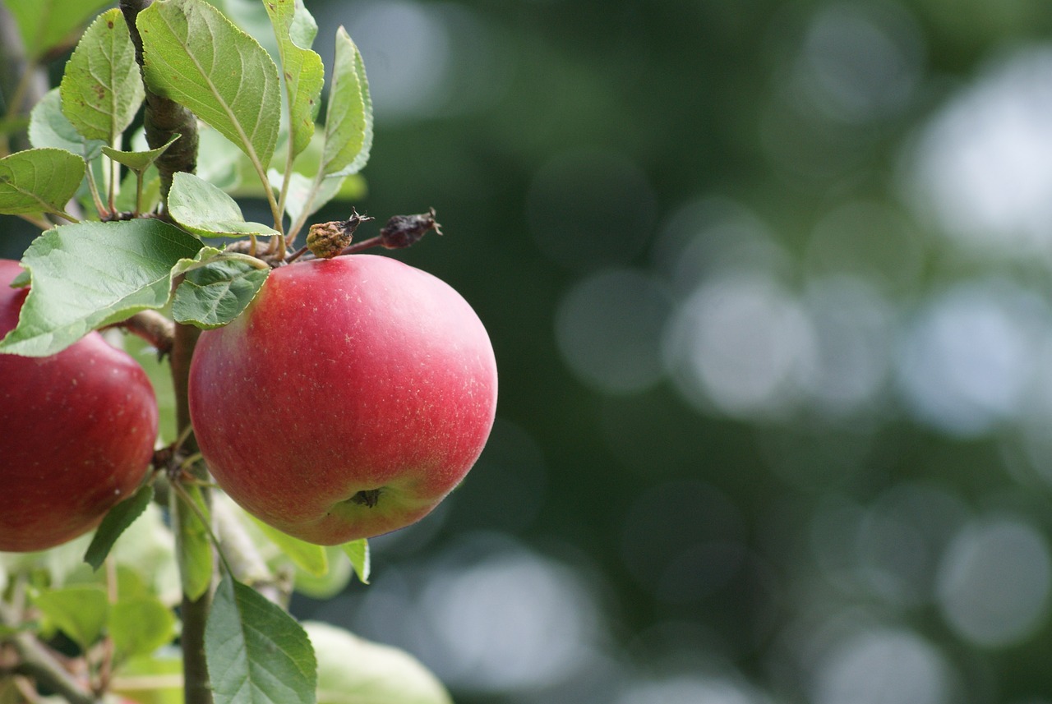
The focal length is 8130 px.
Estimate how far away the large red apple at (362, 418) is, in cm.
173.5
